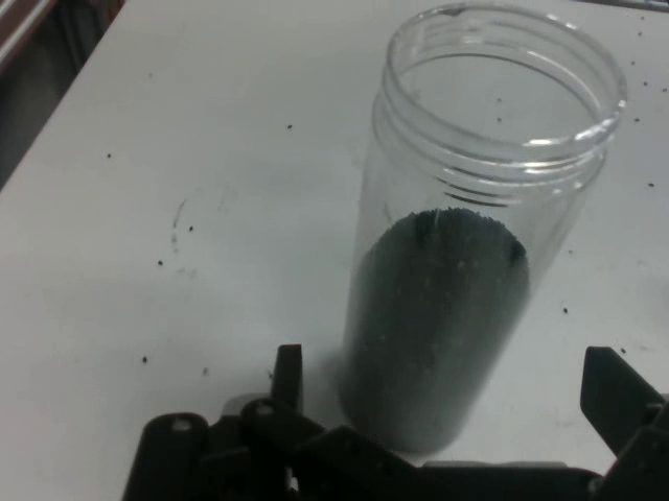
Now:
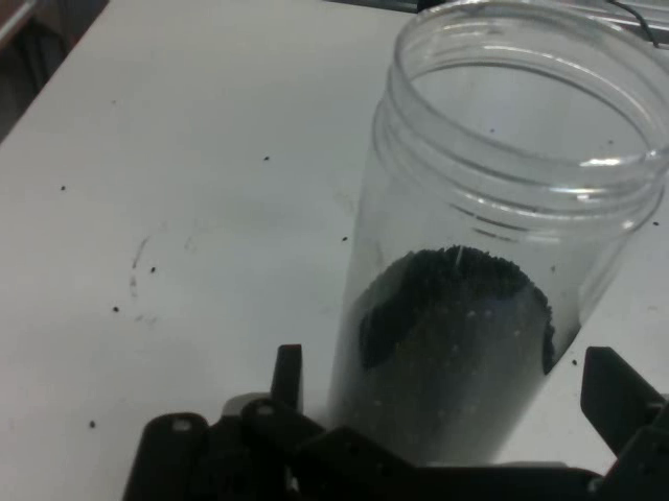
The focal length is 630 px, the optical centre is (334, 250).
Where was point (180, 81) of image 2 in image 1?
[209, 55]
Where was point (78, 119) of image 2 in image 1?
[119, 92]
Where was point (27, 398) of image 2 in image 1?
[89, 337]
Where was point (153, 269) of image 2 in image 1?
[191, 228]
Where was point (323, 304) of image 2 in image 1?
[340, 258]
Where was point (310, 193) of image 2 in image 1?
[329, 159]
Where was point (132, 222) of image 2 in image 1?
[170, 187]
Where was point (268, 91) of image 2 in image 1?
[290, 62]
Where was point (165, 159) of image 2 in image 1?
[198, 128]
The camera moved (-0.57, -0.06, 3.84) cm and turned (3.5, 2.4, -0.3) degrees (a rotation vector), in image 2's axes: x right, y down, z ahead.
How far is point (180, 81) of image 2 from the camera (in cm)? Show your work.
In image 1: (209, 55)
Lens distortion: small
Without the rotation = (209, 55) rotated by (-3.5, -2.4, 0.3) degrees = (185, 94)
Disparity in y = 94 − 81 = 13 px
Pixels from centre = 94 − 250 = -156 px
Depth = (focal length × move down − pixels from centre × move ahead) / disparity = (630 × (-0.06) − (-156) × 3.84) / 13 = (-37.8 − (-599.04)) / 13 = 561.24 / 13 = 43.2 cm
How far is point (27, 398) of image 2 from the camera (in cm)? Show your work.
In image 1: (89, 337)
Lens distortion: small
Without the rotation = (89, 337) rotated by (-3.5, -2.4, 0.3) degrees = (55, 377)
Disparity in x = 55 − 27 = 28 px
Pixels from centre = 55 − 334 = -279 px
Depth = (focal length × move right − pixels from centre × move ahead) / disparity = (630 × (-0.57) − (-279) × 3.84) / 28 = (-359.1 − (-1071.36)) / 28 = 712.26 / 28 = 25.4 cm
